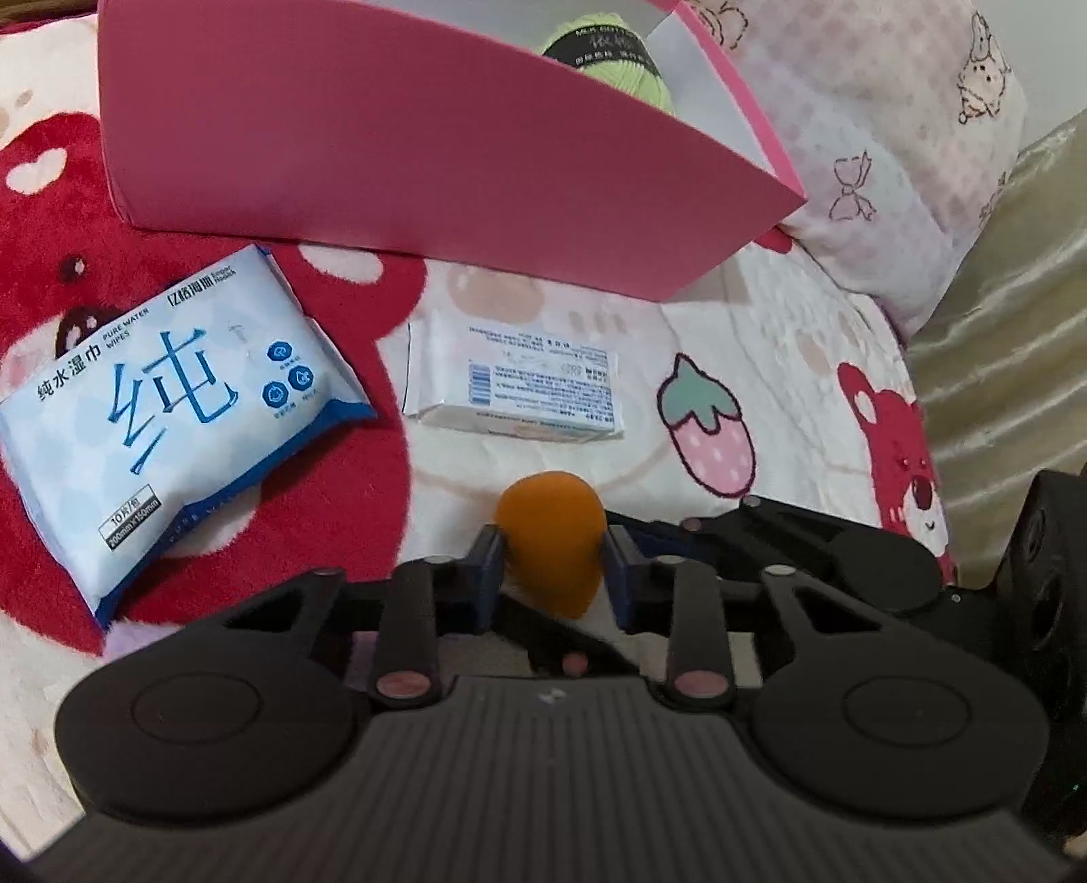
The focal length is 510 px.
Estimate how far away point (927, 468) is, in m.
0.40
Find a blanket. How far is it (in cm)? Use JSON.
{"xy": [821, 427], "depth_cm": 32.2}
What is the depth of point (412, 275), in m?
0.20
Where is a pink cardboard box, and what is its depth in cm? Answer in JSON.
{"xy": [416, 127], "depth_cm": 13.7}
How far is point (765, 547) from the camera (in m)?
0.16
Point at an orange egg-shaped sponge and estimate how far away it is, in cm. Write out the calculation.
Position in the image: (552, 519)
Opposite edges: (537, 474), (580, 616)
Apparent size = sqrt((580 - 537)**2 + (616 - 474)**2) = 148 px
Real size ~ 4.9 cm
Distance from the camera = focal length * real size / apparent size = 510 * 4.9 / 148 = 16.9 cm
